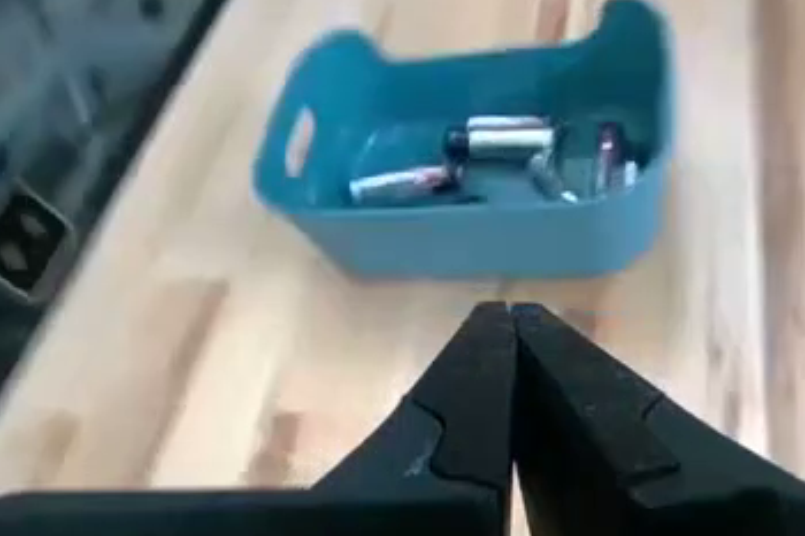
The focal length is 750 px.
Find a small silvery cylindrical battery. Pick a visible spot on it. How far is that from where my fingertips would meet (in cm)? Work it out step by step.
Where the fingertips would meet: at (515, 335), depth ~ 10.9 cm
Small silvery cylindrical battery: at (403, 185), depth ~ 33.3 cm
Forward = object depth - fingertip depth = 33.3 - 10.9 = 22.4 cm
Right of the fingertips ~ -2.8 cm
Down from the fingertips ~ -2.9 cm
Straight-line distance = sqrt(forward**2 + right**2 + down**2) = sqrt(22.4**2 + (-2.8)**2 + (-2.9)**2) = 22.8 cm
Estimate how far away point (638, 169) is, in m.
0.31
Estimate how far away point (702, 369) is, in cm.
25.7
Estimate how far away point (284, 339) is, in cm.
31.4
